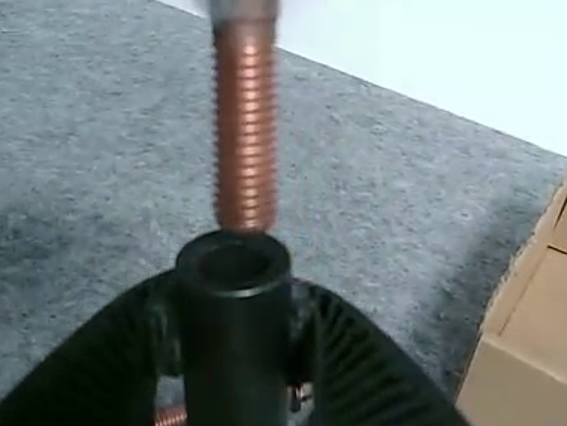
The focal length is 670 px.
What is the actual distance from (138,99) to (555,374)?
308 millimetres

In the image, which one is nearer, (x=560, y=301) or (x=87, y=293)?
(x=87, y=293)

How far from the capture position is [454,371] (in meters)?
0.29

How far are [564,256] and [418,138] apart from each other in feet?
0.42

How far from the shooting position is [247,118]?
0.296ft

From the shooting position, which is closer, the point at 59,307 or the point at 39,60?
the point at 59,307

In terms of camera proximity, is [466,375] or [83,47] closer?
[466,375]

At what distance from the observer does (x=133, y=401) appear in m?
0.09

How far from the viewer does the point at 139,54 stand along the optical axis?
0.49m

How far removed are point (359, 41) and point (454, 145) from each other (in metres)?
0.12

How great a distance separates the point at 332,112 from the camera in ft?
1.51

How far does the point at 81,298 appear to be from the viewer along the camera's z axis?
29.0 cm

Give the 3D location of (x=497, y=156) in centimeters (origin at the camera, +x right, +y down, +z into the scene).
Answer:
(14.0, -3.7, 44.1)

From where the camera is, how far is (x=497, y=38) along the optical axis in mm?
446

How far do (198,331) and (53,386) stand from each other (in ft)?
0.07

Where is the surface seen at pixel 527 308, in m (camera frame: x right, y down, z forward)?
(0.114, 0.044, 0.322)

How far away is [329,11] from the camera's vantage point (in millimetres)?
506
